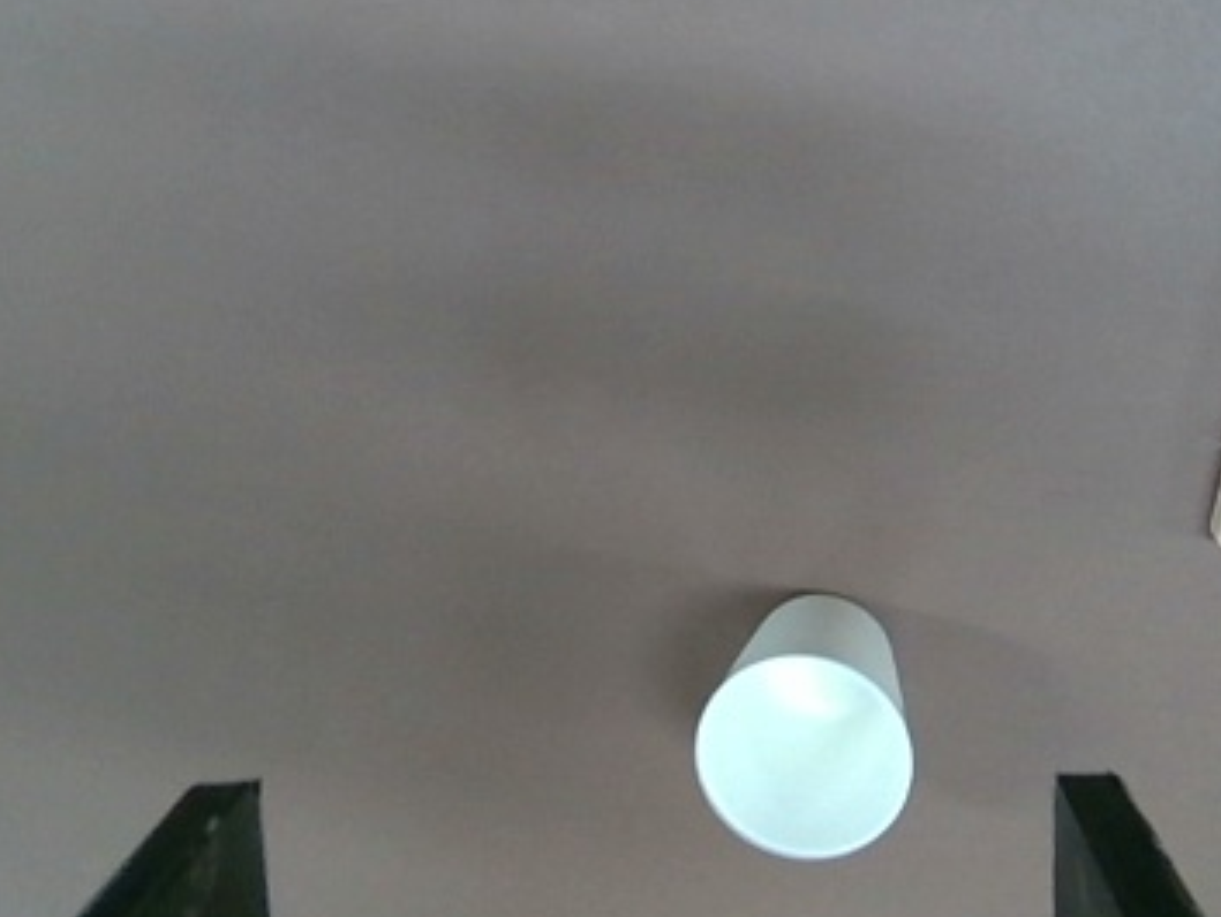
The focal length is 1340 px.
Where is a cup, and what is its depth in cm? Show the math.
Position in the image: (804, 763)
Edge pixels: (730, 675), (909, 794)
Span in pixels = √((909 − 730)² + (794 − 675)²) = 215 px
Actual span ≈ 7.4 cm
Distance = focal length × actual span ÷ span in pixels = 1340 × 7.4 ÷ 215 = 46.1 cm
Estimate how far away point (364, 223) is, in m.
0.539
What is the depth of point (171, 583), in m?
0.583
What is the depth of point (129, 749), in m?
0.602
